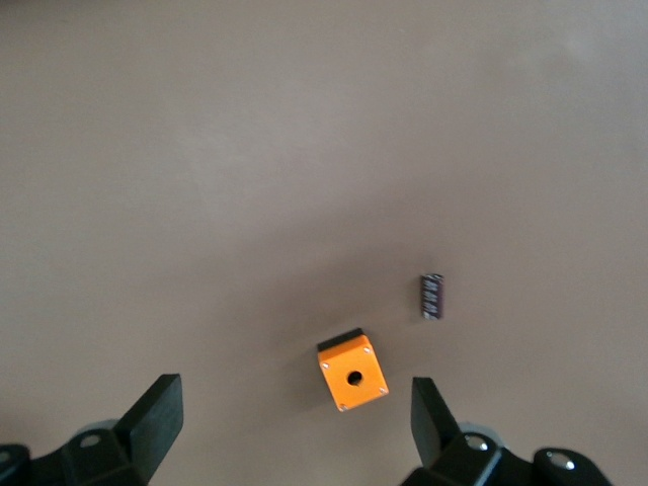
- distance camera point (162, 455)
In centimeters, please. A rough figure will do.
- 13 centimeters
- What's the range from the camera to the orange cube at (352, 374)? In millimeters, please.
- 539 millimeters
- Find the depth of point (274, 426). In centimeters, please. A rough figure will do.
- 59 centimeters
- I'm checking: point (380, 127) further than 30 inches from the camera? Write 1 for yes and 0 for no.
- 0
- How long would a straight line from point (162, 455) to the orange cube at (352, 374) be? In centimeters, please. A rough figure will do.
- 43 centimeters
